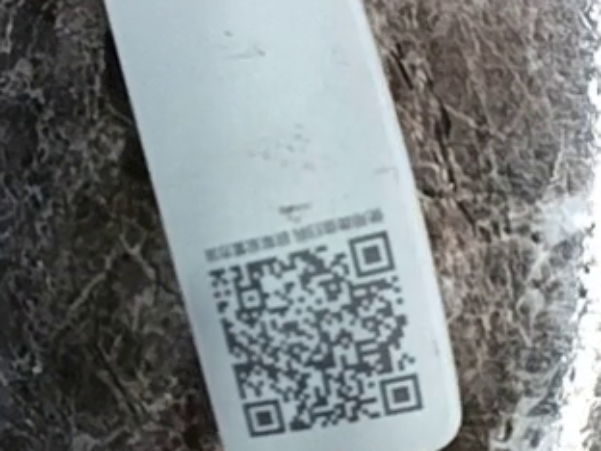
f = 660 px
The distance between the lens and the point at (95, 268) is 0.115 m.
The distance of the point at (95, 268) from the point at (345, 417) is about 0.054 m.
Measured in 3D, the distance from the point at (212, 108) to the point at (139, 318) is 0.045 m.
Between the point at (218, 399) and the point at (139, 318), the one closer to the camera is the point at (218, 399).
